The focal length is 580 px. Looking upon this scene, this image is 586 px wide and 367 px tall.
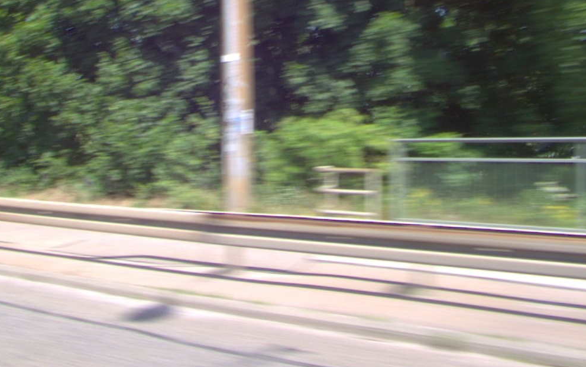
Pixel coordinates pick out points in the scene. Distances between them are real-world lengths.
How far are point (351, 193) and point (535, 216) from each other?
128 inches

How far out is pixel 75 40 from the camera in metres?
14.1

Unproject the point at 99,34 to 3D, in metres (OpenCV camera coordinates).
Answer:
(-4.48, -3.29, 12.81)

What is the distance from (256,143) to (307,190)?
1.34 metres

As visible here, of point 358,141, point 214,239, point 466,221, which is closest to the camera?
point 214,239

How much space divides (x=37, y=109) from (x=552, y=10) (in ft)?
34.2

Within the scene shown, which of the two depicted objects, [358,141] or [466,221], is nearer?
[466,221]

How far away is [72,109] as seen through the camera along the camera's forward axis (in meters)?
12.8

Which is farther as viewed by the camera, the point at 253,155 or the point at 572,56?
the point at 253,155

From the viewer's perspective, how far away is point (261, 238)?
5.89 meters

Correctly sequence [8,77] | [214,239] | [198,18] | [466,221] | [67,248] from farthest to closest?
[8,77] → [198,18] → [466,221] → [67,248] → [214,239]

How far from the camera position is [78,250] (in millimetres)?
7759

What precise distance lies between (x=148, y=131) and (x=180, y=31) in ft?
7.27

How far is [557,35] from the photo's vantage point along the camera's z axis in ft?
34.6

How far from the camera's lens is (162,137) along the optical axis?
11637 mm

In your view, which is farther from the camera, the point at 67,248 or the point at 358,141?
the point at 358,141

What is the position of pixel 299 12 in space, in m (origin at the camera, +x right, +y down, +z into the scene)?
(0.11, -3.14, 11.00)

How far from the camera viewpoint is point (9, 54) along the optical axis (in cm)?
1271

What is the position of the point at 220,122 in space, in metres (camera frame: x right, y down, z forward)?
(-1.53, -1.23, 11.93)

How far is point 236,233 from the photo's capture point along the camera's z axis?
604 centimetres

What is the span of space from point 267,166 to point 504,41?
11.3 metres

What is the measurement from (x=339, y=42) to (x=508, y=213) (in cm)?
447

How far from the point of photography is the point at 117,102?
12.9 meters
